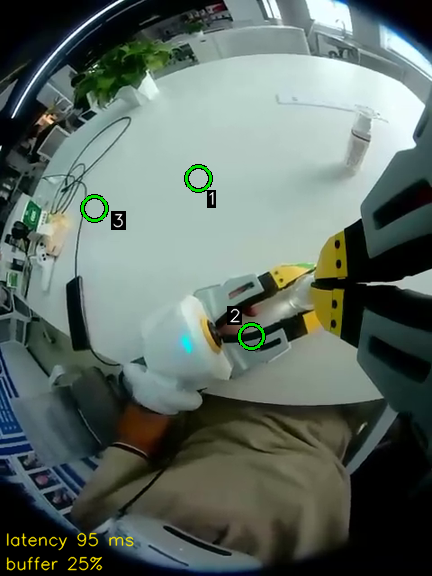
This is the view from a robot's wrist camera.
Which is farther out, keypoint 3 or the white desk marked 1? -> keypoint 3
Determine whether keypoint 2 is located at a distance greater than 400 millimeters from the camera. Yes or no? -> no
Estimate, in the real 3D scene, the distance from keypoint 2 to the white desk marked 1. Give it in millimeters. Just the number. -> 262
